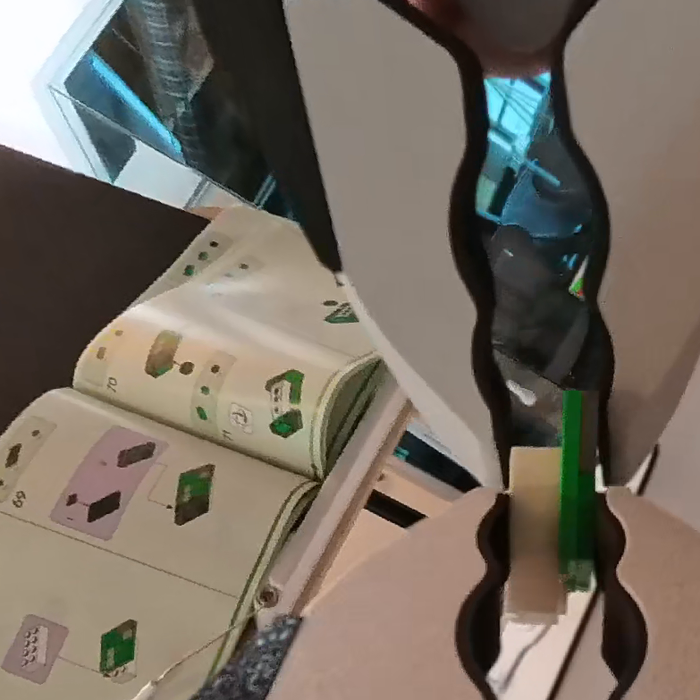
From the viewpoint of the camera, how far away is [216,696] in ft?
0.268

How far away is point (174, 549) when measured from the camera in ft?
1.408

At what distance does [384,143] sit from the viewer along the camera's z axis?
135 mm

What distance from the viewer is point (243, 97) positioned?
140mm

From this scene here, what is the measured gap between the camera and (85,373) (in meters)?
0.521

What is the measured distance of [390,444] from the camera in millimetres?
479
